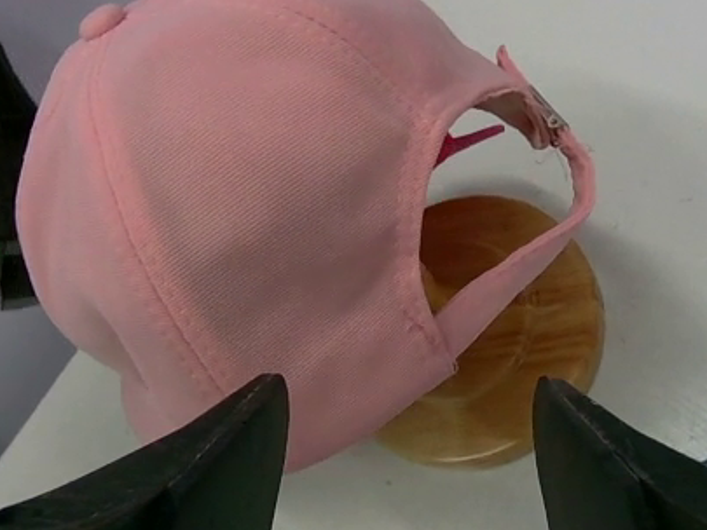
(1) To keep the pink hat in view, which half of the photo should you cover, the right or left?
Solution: right
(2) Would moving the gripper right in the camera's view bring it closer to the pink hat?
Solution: no
